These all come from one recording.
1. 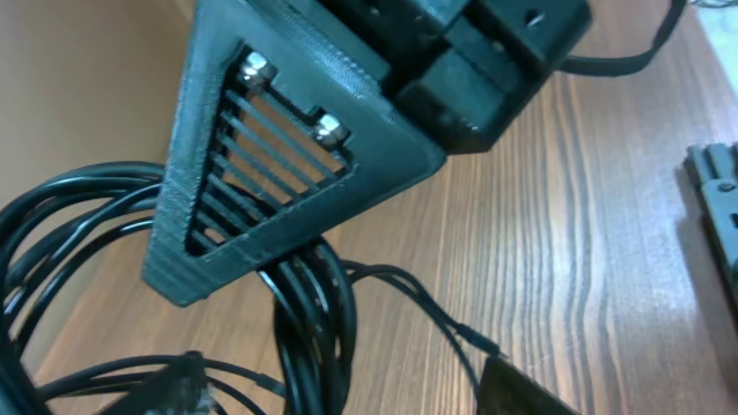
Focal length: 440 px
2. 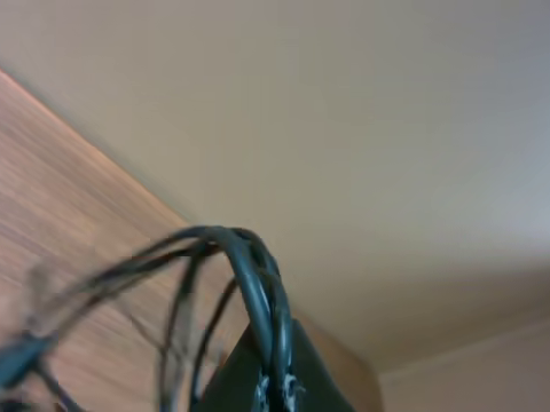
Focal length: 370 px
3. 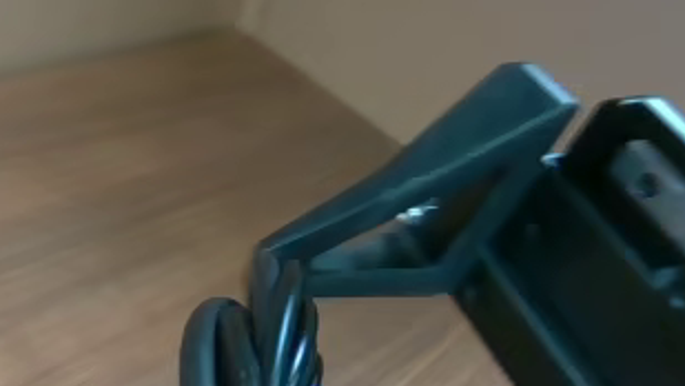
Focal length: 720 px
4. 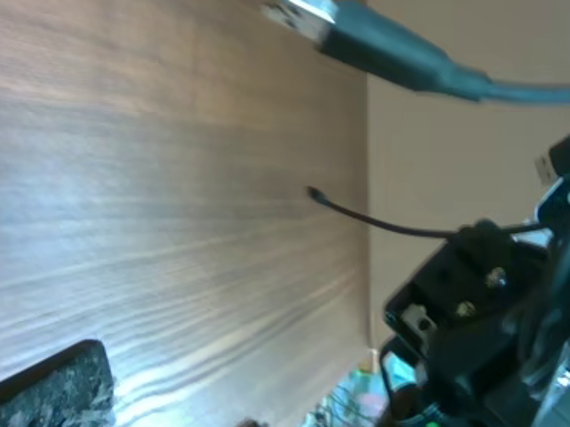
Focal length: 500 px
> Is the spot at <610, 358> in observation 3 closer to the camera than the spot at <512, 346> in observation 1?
Yes.
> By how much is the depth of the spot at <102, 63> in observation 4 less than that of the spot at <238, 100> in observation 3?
18.9 inches.
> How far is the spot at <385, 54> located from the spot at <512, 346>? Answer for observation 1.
About 13.5 inches.
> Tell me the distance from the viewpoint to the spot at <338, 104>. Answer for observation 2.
About 23.5 inches.
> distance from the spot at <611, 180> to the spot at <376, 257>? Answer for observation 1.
About 9.9 inches.
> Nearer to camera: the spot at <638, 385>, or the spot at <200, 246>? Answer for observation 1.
The spot at <200, 246>.
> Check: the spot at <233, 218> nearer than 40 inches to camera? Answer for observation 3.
Yes.
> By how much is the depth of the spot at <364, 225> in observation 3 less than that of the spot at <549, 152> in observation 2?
19.2 inches.
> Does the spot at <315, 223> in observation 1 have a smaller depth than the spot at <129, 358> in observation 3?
Yes.
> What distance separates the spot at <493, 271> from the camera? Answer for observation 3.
About 7.7 inches.
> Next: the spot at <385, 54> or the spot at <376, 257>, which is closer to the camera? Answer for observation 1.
The spot at <385, 54>.
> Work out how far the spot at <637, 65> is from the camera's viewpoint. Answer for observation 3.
About 31.8 inches.
